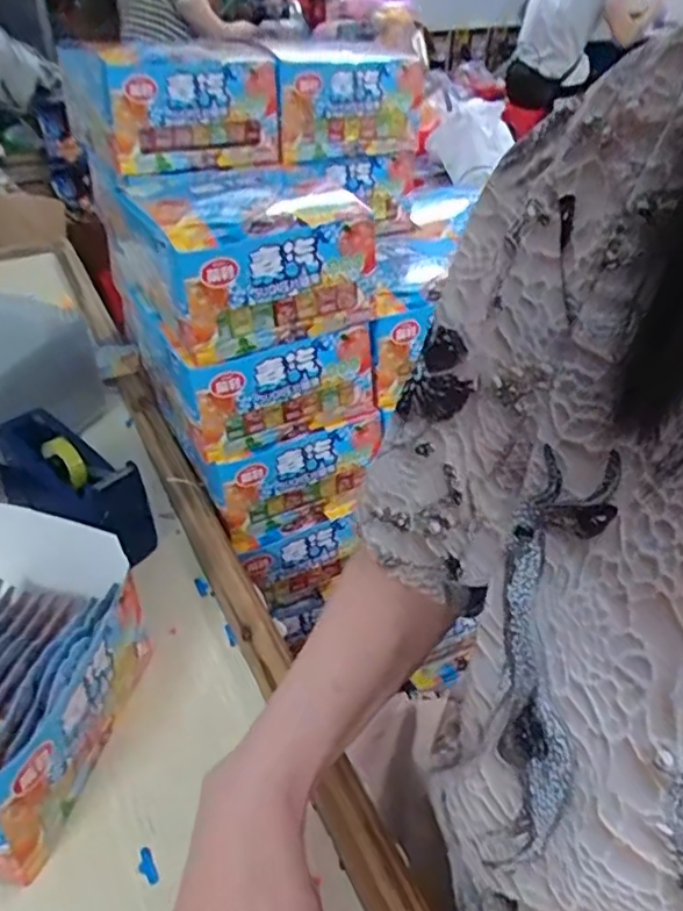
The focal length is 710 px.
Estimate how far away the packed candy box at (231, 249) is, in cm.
59.0
